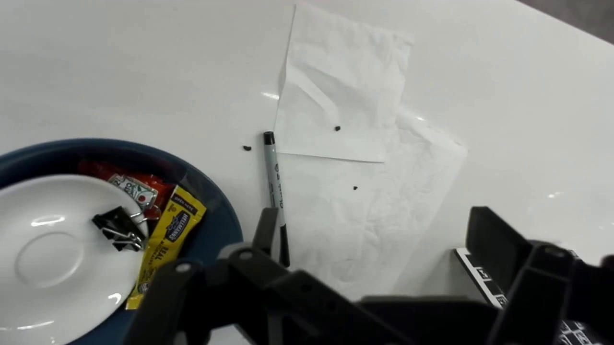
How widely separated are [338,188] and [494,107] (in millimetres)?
229

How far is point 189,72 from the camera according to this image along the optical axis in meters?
0.26

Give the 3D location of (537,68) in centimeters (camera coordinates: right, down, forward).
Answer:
(28.6, -13.3, 44.2)

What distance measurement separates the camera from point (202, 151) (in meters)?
0.29

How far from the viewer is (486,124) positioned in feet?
1.43

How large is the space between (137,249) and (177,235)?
0.03 meters

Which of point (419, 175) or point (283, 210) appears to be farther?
point (419, 175)

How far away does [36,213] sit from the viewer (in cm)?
22.7

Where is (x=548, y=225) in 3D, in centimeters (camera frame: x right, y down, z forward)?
(41.4, 9.0, 61.1)

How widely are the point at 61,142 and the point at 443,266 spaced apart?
483 mm

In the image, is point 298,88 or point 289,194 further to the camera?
point 289,194

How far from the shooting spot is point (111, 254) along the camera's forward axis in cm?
26.3

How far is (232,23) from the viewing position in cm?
26.2

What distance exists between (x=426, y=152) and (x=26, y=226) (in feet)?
1.21

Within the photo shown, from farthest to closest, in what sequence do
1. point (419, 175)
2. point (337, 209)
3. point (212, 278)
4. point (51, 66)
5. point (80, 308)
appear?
point (419, 175) > point (337, 209) > point (80, 308) > point (51, 66) > point (212, 278)

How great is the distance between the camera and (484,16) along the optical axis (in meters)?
0.37

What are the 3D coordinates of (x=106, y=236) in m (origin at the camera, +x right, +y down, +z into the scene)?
(-0.145, 0.045, 0.252)

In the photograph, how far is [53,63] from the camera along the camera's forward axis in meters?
0.22

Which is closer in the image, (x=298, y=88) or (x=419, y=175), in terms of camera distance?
(x=298, y=88)

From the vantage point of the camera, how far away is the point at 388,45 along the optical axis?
0.33 metres

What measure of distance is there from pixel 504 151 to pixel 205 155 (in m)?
0.40

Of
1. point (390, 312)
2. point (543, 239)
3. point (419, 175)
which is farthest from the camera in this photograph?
point (543, 239)
